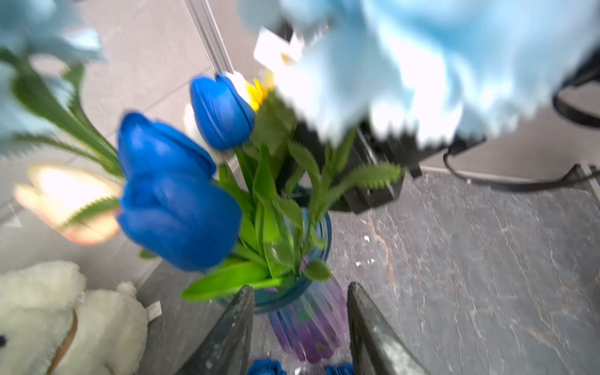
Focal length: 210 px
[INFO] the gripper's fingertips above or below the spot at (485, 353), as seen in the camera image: above
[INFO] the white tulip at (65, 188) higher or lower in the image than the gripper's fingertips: higher
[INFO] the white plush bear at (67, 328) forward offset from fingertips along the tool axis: 8.5 centimetres
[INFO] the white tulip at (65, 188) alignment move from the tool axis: left by 11.2 centimetres, then up by 3.9 centimetres
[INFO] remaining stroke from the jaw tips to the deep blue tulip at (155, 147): 2.3 centimetres
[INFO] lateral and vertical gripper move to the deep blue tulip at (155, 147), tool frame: left by 6.1 centimetres, then up by 5.9 centimetres
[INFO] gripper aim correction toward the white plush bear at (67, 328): left by 27.6 centimetres, then down by 17.4 centimetres
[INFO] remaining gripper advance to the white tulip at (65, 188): 2.6 centimetres
